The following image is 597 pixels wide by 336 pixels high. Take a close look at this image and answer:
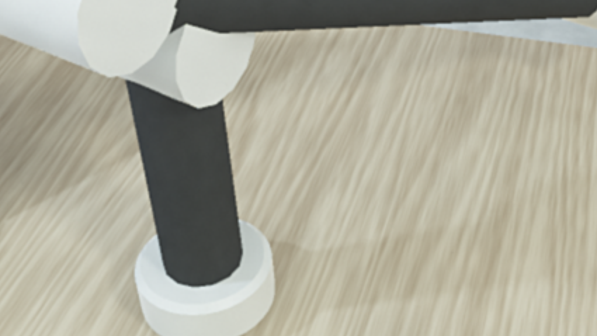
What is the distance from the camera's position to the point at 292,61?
2.714 feet

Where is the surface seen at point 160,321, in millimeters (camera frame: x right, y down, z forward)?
(-78, 87, 609)

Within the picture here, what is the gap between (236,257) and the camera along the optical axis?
1.995ft

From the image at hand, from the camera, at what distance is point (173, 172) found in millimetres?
546

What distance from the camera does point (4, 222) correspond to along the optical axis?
2.322 feet

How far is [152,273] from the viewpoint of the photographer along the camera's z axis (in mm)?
615

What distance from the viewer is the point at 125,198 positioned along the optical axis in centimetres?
71.7

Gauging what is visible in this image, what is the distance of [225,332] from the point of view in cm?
60.8

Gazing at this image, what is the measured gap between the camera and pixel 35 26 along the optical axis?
429mm

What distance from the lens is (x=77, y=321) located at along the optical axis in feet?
2.096
